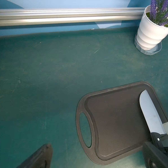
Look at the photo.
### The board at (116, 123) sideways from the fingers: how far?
right: 5.9 centimetres

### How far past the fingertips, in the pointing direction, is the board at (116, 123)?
about 15.7 centimetres

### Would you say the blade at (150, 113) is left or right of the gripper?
right

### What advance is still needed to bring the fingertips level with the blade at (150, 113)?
about 18.7 centimetres

